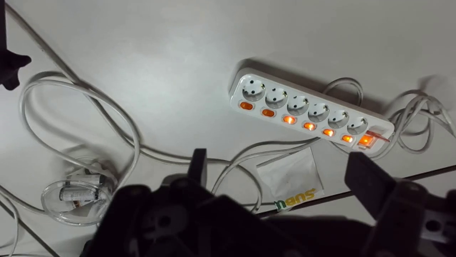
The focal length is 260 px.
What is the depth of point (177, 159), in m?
0.547
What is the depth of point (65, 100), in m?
0.453
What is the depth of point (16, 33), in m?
0.390
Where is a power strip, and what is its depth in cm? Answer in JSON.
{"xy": [271, 99], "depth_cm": 46.6}
